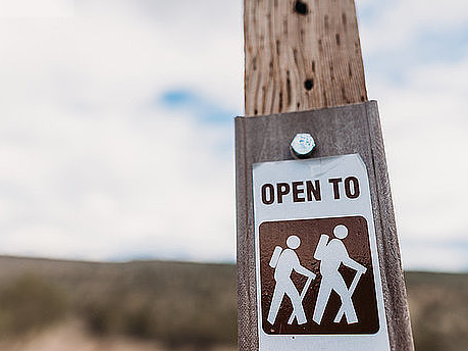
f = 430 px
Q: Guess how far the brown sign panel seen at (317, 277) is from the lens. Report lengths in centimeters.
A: About 28.0 centimeters from the camera.
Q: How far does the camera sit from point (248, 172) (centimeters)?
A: It's about 31.3 centimeters away.
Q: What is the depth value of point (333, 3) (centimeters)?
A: The camera is 35.0 centimeters from point (333, 3).
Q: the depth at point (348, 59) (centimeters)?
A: 33.2 centimeters.
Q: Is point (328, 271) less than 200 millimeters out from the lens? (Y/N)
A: N
